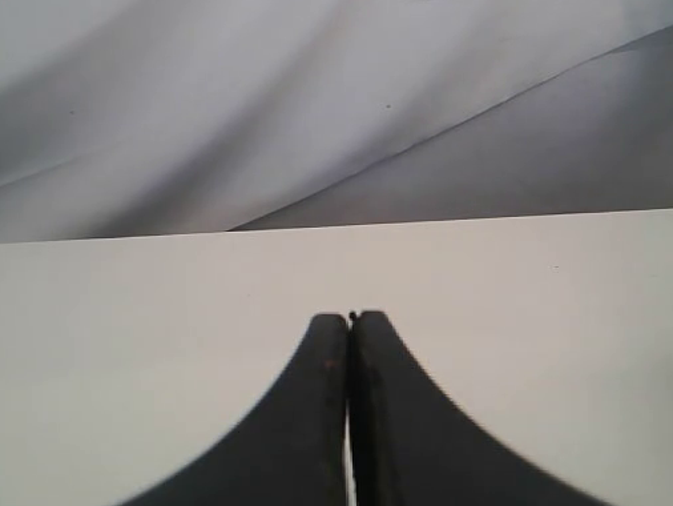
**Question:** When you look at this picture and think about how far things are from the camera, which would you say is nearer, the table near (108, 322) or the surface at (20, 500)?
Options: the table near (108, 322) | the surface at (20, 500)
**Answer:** the surface at (20, 500)

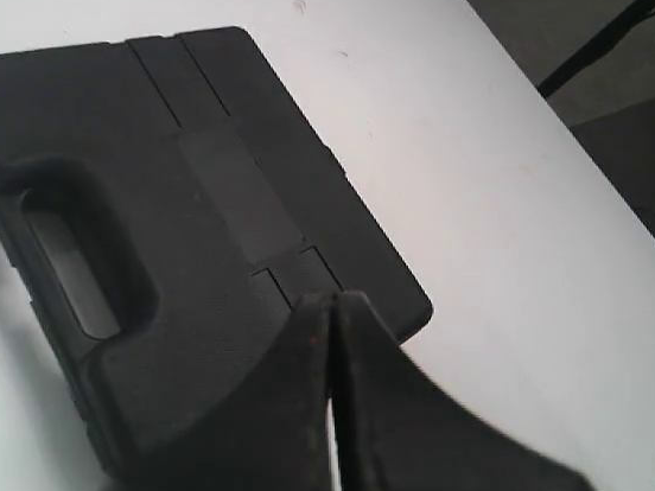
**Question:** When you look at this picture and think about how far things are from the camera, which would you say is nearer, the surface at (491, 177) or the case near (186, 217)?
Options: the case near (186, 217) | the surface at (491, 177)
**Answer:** the case near (186, 217)

